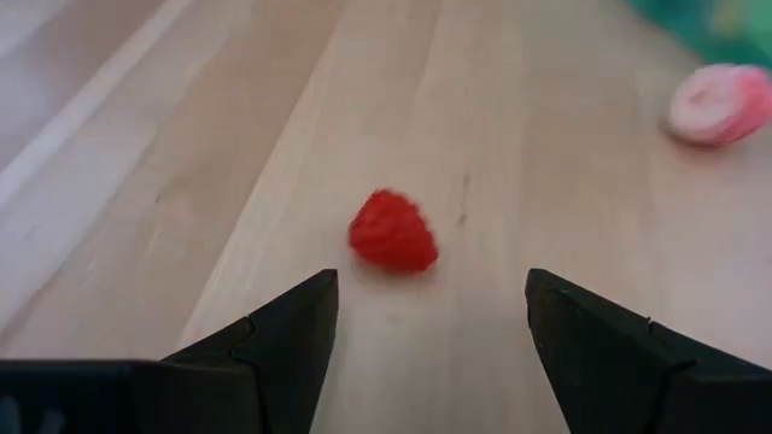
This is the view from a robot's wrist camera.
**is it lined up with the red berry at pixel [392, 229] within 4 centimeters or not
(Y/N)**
Y

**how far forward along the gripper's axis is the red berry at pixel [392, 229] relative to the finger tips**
Roughly 1.2 centimeters.

